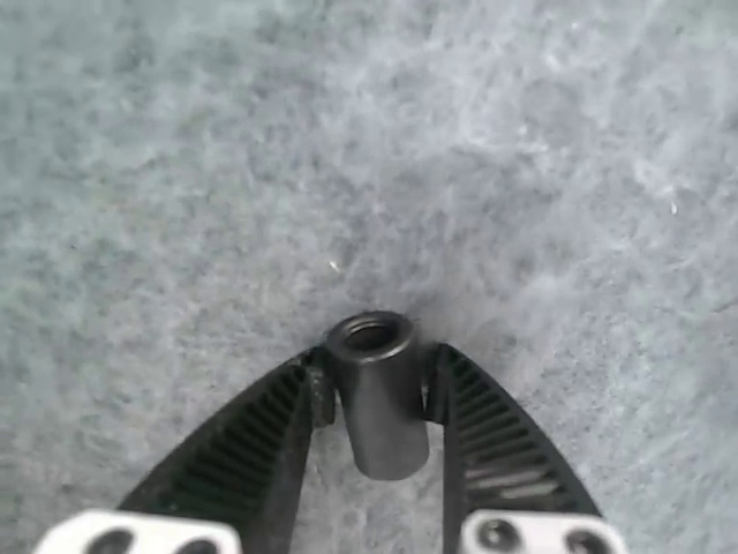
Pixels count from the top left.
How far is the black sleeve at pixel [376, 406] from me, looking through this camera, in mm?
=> 109 mm
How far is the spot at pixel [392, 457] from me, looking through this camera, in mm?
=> 116 mm
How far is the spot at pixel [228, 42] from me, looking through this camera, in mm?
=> 90 mm
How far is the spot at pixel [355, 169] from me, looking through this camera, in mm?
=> 102 mm
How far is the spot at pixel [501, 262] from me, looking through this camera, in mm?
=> 117 mm
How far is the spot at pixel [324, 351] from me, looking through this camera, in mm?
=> 112 mm
